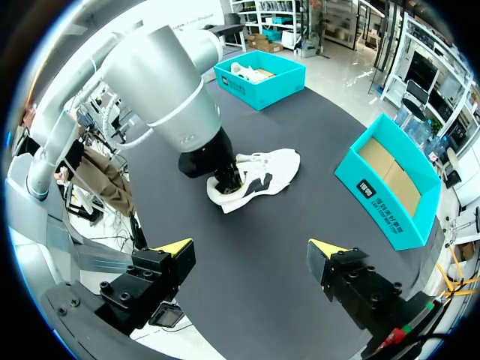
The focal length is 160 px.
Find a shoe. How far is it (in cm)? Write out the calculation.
Position in the image: (267, 172)
Endpoints: (246, 155), (261, 194)
Size in pixels = sqrt((261 - 246)^2 + (194 - 155)^2) = 42 px
Actual size: about 11.6 cm
Depth = focal length * actual size / size in pixels = 160 * 11.6 / 42 = 44.2 cm
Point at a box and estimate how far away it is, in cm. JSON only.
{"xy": [387, 172], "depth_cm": 42.8}
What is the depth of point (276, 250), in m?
0.400
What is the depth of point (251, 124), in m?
0.594
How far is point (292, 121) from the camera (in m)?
0.575
